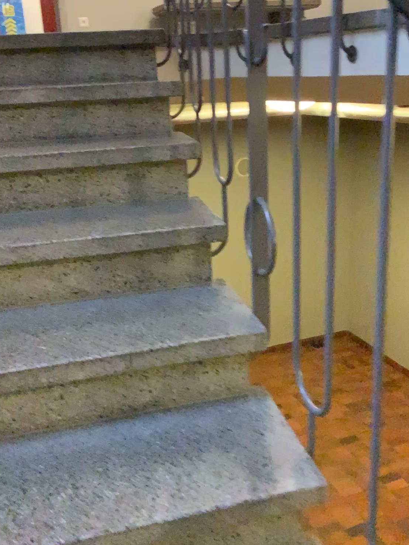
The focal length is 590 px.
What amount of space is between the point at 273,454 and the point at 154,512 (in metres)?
0.26

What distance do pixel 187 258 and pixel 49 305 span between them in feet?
1.19

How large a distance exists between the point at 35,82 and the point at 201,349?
1235mm

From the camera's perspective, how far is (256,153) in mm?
1239

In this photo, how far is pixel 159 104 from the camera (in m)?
1.97

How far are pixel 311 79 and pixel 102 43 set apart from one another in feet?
2.56

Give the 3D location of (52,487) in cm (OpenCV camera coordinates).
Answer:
(-27, 38, 106)

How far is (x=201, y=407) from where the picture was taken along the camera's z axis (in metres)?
1.30

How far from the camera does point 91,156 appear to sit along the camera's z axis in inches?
65.7

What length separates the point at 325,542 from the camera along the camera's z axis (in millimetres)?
1077

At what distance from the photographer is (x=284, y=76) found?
2.22 m

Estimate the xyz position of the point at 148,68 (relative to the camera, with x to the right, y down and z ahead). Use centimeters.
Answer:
(-20, -73, 208)

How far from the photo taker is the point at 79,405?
1.26 metres

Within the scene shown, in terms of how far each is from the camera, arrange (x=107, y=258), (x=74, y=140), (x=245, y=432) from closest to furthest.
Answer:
(x=245, y=432)
(x=107, y=258)
(x=74, y=140)

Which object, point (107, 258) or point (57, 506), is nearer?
point (57, 506)

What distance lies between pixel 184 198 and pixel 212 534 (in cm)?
95

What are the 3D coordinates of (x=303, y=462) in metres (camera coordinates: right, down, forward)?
(0.18, 0.35, 1.11)

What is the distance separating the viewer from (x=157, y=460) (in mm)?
1128

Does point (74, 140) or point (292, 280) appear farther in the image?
point (74, 140)

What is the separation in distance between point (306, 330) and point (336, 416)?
41 cm

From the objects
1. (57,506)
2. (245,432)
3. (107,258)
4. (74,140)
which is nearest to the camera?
(57,506)

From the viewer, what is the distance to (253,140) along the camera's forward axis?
4.04ft
